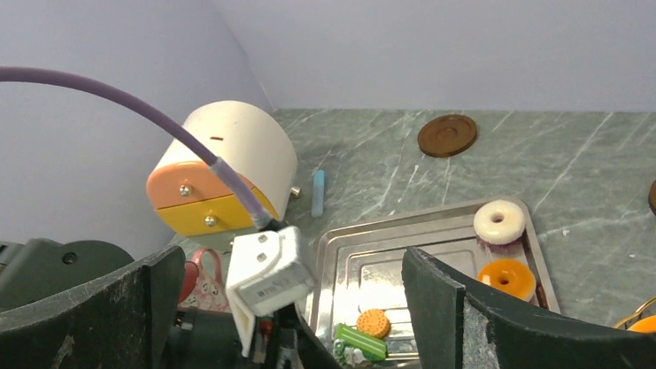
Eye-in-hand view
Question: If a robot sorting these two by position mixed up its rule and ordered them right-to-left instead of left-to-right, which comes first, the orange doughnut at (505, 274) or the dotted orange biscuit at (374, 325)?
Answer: the orange doughnut

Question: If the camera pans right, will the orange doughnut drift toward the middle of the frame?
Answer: yes

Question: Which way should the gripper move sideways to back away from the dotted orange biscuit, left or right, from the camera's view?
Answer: left

